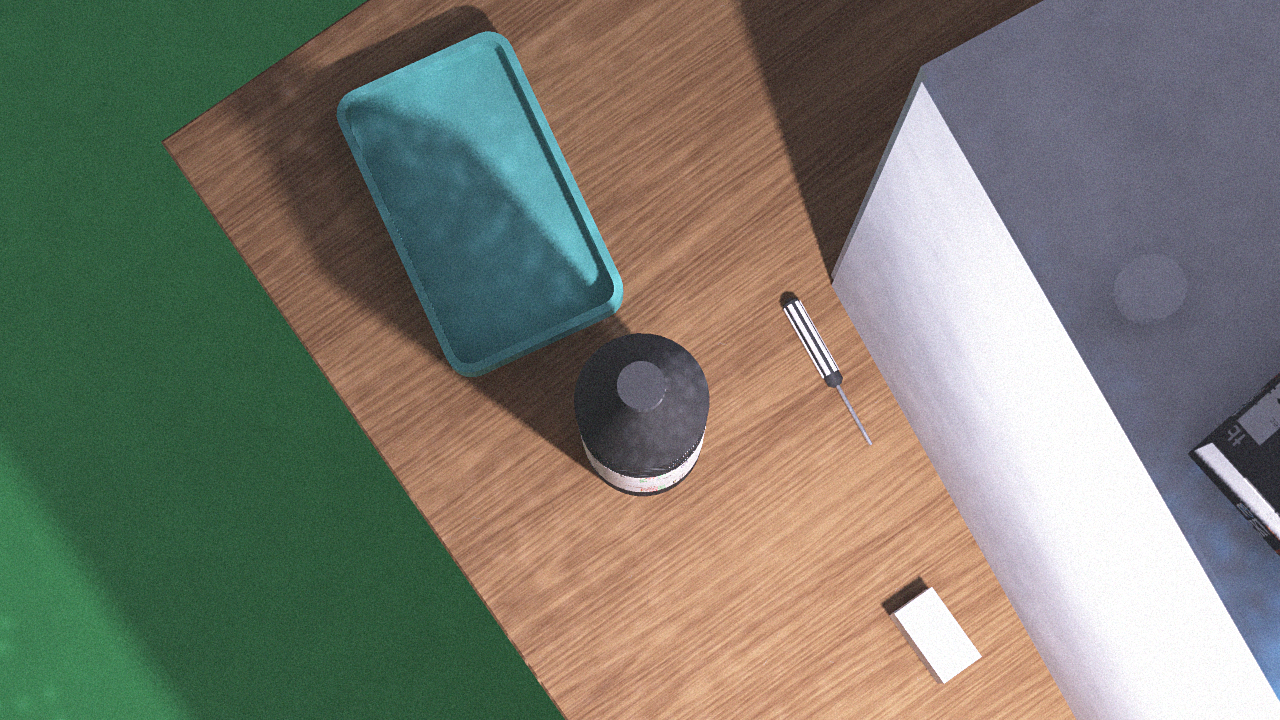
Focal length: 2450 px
Q1. Which has the larger distance to the camera, the screwdriver located at (818,352) or the bottle located at (642,413)?
A1. the screwdriver

Q2. Which one is farther, camera-wise: the tray located at (480,204) or the cap located at (1150,289)?
A2. the tray

Q3. If you measured from the camera, would point (614,455) or point (1218,133) be closer?
A3. point (1218,133)

Q4. Need the farther of point (475,302) and point (964,381) from the camera.
A4. point (475,302)

Q5. Find the depth of point (835,87). Use m.
A5. ~1.85 m

Q6. What's the z-distance of point (77,28) from the camera (m)?
A6. ~2.75 m

Q7. What distance separates point (481,258) from the camera (m)?
A7. ~1.83 m

